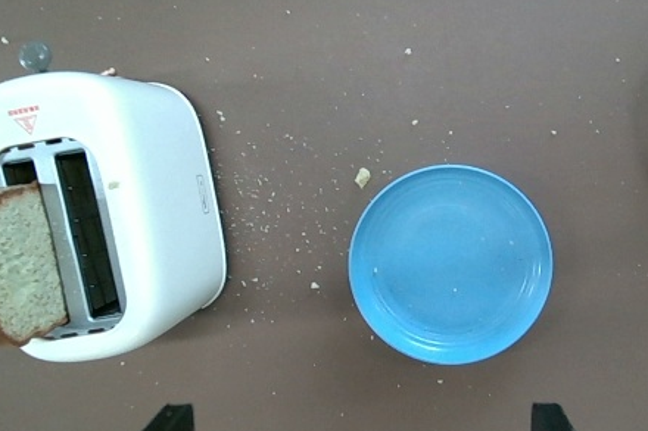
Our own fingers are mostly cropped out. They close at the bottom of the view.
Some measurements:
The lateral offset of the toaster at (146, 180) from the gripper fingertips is 7 inches to the left.
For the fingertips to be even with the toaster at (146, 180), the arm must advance 11 inches.
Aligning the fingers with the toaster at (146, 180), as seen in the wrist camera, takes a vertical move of 2 inches up.
